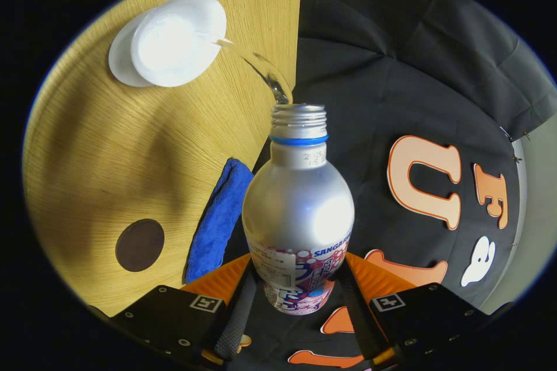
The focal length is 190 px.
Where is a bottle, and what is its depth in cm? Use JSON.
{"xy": [298, 203], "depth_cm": 7.7}
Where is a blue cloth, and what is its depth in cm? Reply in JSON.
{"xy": [217, 222], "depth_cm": 26.1}
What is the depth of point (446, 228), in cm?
37.6
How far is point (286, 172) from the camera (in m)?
0.082
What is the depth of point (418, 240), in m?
0.384
